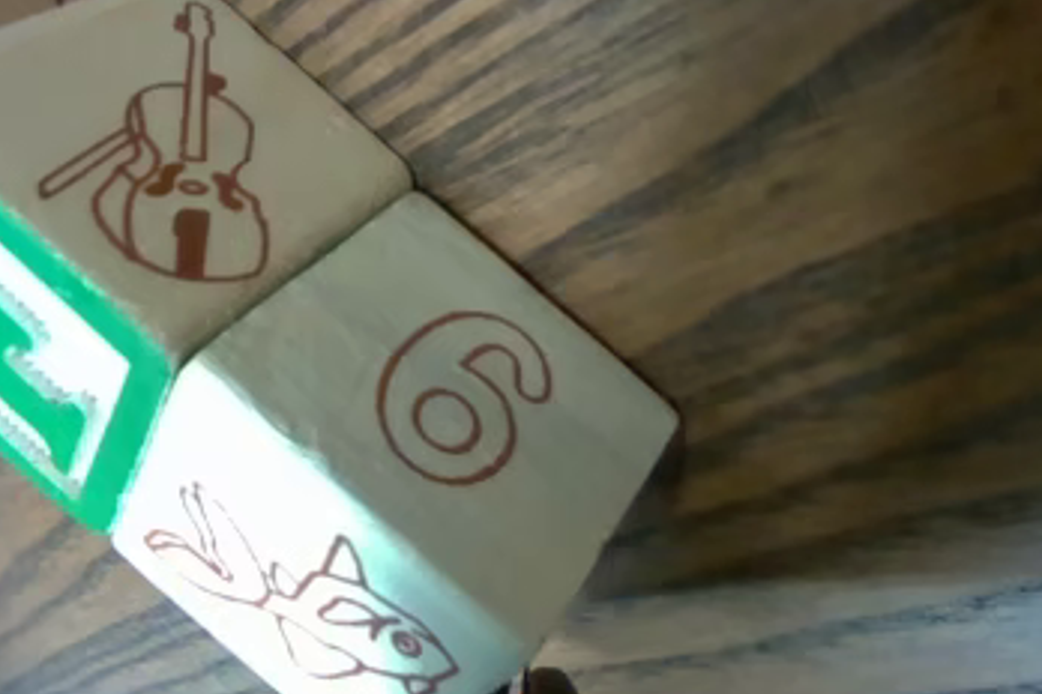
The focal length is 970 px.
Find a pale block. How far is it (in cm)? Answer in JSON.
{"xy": [408, 438], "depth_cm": 7.3}
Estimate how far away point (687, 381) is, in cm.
8.5
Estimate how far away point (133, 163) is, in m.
0.073
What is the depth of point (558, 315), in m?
0.086
